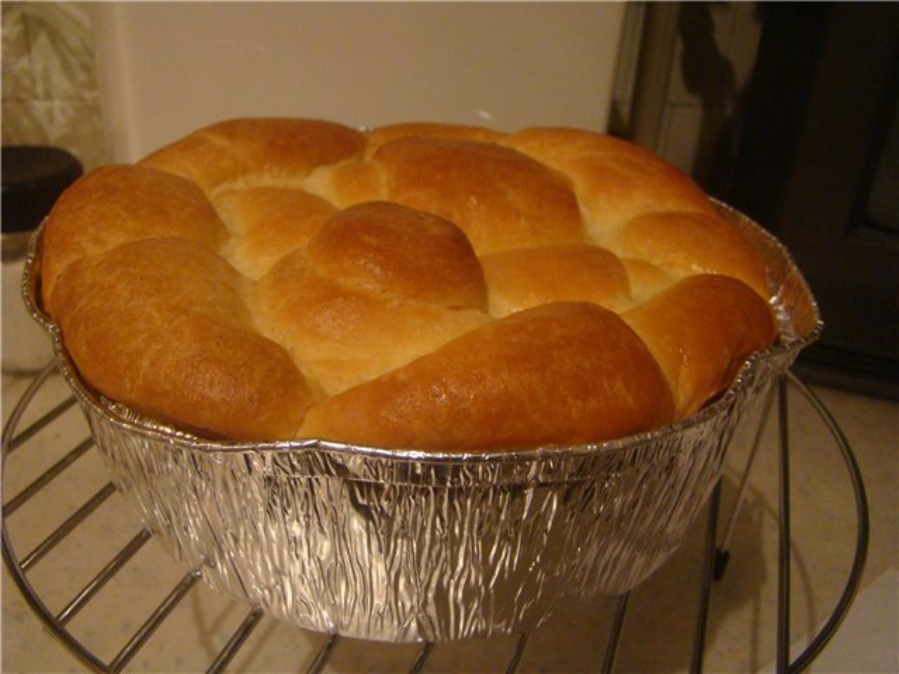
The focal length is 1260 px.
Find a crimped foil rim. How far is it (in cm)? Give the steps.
Location: (444, 458)
Edge pixels: (84, 402), (821, 329)
Size in pixels = sqrt((821 - 84)^2 + (402 - 329)^2) = 741 px
Real size ≈ 20.8 cm
Distance = focal length * real size / size in pixels = 1260 * 20.8 / 741 = 35.4 cm
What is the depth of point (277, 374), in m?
0.356
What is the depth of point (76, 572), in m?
0.489
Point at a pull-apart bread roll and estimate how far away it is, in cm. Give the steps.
Location: (401, 288)
Edge pixels: (41, 271), (766, 299)
Size in pixels = sqrt((766 - 41)^2 + (299 - 271)^2) = 726 px
Real size ≈ 22.3 cm
Distance = focal length * real size / size in pixels = 1260 * 22.3 / 726 = 38.7 cm
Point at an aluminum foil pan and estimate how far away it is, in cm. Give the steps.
Location: (429, 503)
Edge pixels: (148, 525), (721, 469)
Size in pixels = sqrt((721 - 148)^2 + (525 - 469)^2) = 576 px
Real size ≈ 16.6 cm
Distance = focal length * real size / size in pixels = 1260 * 16.6 / 576 = 36.3 cm
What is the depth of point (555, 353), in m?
0.354
